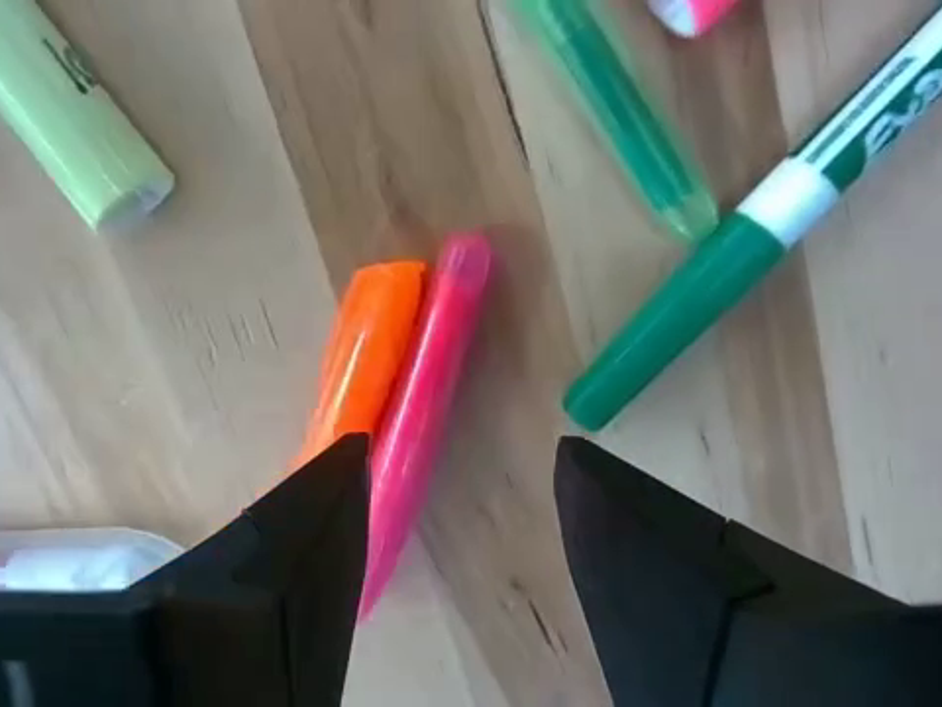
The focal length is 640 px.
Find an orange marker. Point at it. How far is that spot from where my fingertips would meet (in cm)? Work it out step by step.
Where the fingertips would meet: at (476, 471), depth ≈ 11.0 cm
Orange marker: at (360, 368), depth ≈ 12.0 cm
Forward = object depth - fingertip depth = 12.0 - 11.0 = 1.0 cm
Right of the fingertips ≈ -2.1 cm
Down from the fingertips ≈ -1.8 cm
Straight-line distance = √(forward² + right² + down²) = √(1.0² + (-2.1)² + (-1.8)²) = 2.9 cm
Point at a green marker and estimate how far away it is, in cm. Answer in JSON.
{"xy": [748, 256], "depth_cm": 10.8}
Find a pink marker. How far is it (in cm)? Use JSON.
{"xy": [417, 417], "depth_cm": 12.2}
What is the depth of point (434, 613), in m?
0.15
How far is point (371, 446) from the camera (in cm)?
12.6
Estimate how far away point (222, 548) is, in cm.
6.5
